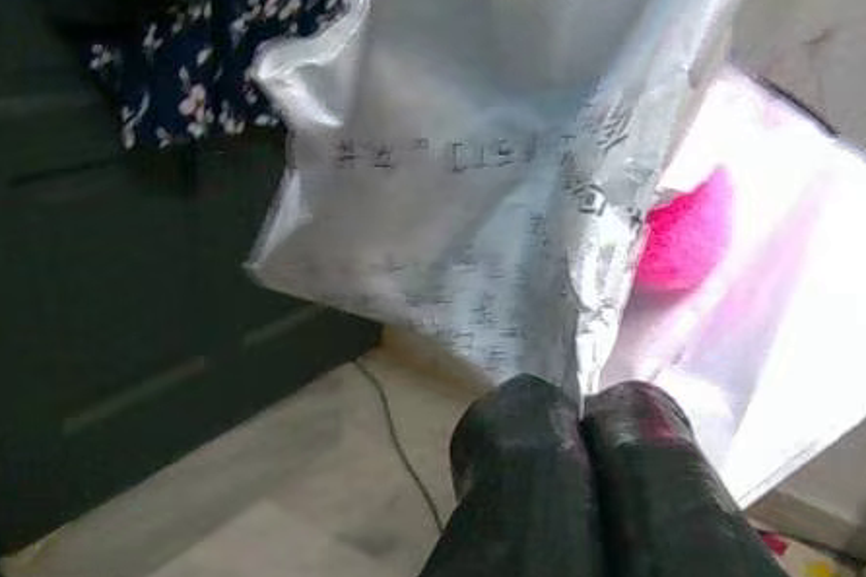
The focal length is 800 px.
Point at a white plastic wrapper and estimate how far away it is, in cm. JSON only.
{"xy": [486, 115], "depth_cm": 12.9}
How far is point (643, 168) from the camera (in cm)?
11.3
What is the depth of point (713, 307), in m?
0.135
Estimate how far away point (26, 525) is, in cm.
101.1
